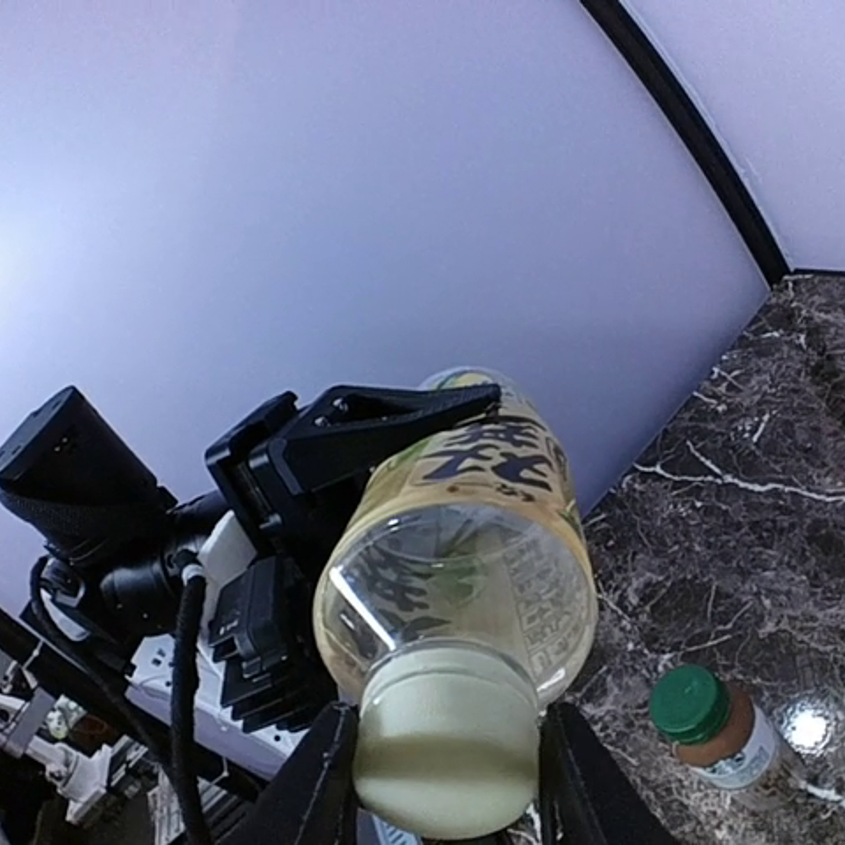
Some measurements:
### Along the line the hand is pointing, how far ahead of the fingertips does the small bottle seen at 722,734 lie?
0.102 m from the fingertips.

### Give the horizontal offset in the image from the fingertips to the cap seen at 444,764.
It comes to 0.001 m left.

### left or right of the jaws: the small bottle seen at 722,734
right

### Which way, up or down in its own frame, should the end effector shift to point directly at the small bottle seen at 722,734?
The gripper should go down.

